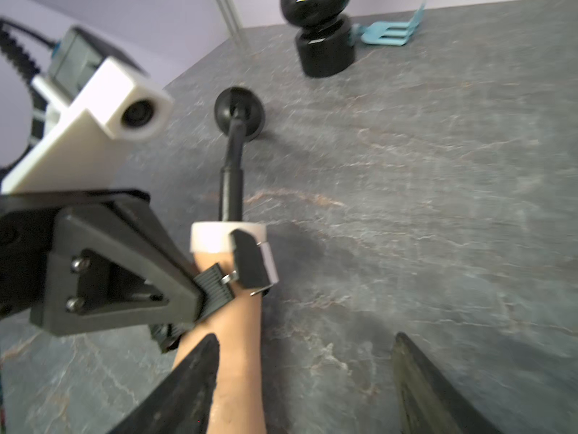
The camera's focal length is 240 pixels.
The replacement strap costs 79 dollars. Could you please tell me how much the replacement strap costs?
The replacement strap costs 79 dollars.
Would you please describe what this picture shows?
A robotic gripper with a white camera-like device reaches toward a black watch-like item strapped around a tan, arm-shaped form on a grey marbled surface.
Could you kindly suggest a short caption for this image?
Robot gripper at a strapped, arm-shaped form
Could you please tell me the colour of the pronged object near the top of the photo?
The pronged object is light blue, close to turquoise.
What's the as-the-crow-flies distance from the spot at pixel (115, 137) to the spot at pixel (552, 184)? Use cm.
Approx. 29.0 cm.
